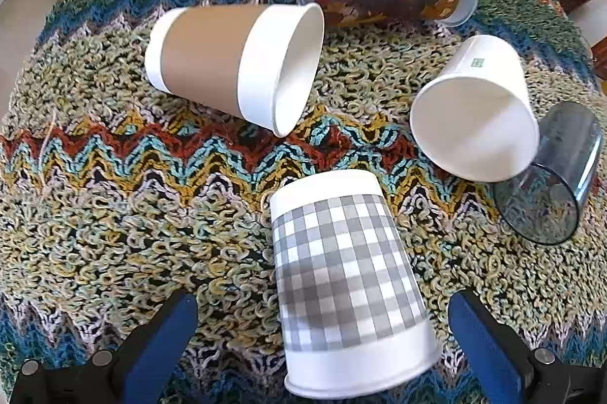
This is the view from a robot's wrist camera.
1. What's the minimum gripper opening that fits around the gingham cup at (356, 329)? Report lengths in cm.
5.6 cm.
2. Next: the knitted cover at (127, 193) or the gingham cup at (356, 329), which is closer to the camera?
The gingham cup.
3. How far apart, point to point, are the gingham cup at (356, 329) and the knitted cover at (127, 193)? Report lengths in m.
0.153 m.
